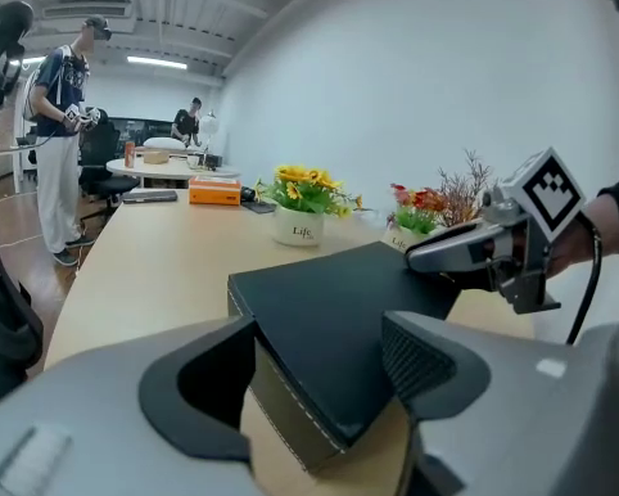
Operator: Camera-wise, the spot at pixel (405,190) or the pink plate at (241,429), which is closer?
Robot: not in this picture
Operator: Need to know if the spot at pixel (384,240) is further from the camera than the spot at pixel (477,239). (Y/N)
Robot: Y
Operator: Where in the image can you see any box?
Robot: (334,310)
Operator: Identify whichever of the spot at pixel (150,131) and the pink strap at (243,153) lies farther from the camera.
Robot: not in view
